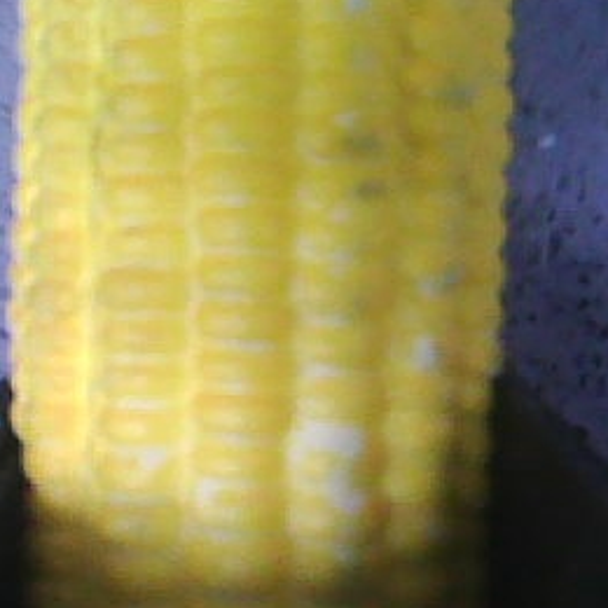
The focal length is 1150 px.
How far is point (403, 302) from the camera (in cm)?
9.1
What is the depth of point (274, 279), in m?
0.088
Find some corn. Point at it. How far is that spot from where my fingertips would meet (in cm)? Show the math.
Where the fingertips would meet: pixel (262, 459), depth ≈ 11.7 cm
Corn: pixel (253, 312), depth ≈ 8.7 cm
Ahead = object depth - fingertip depth = 8.7 - 11.7 = -3.0 cm
Right of the fingertips ≈ -0.1 cm
Down from the fingertips ≈ -1.9 cm
Straight-line distance = √(ahead² + right² + down²) = √((-3.0)² + (-0.1)² + (-1.9)²) = 3.6 cm
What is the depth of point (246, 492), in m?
0.086
